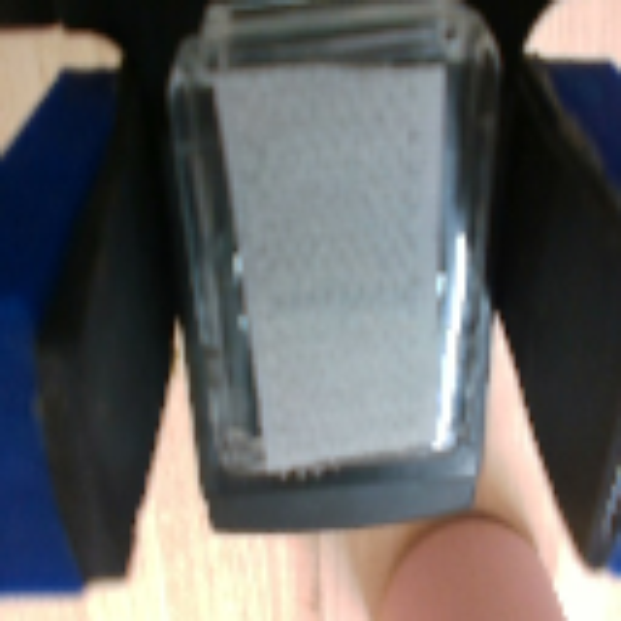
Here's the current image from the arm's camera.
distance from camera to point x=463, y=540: 236 mm
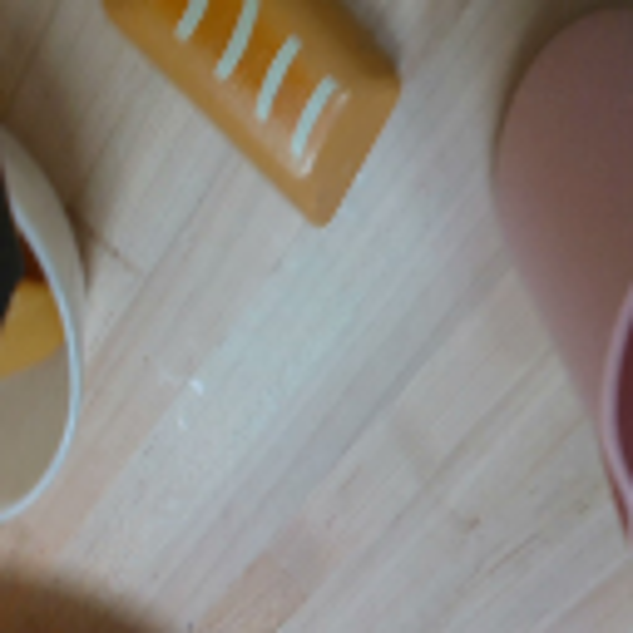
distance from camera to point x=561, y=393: 270 mm
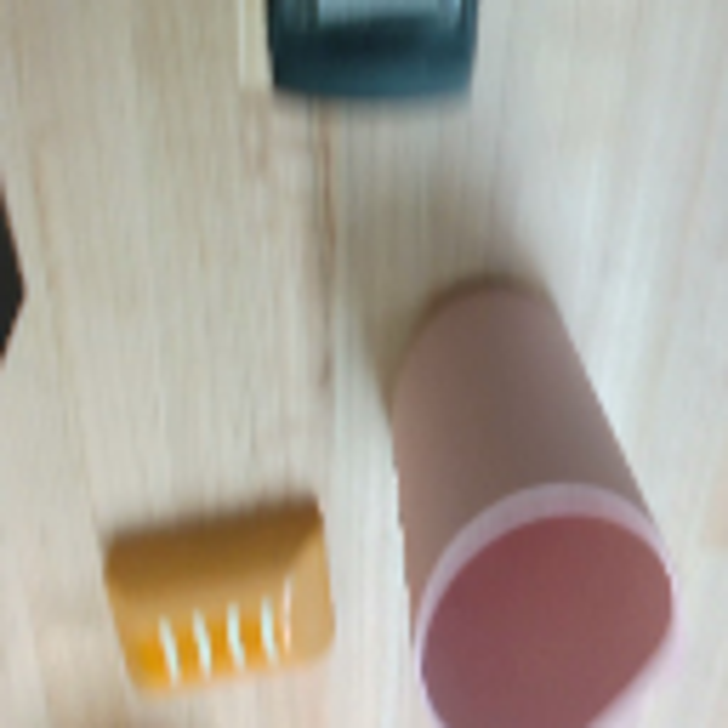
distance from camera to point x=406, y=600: 328 mm
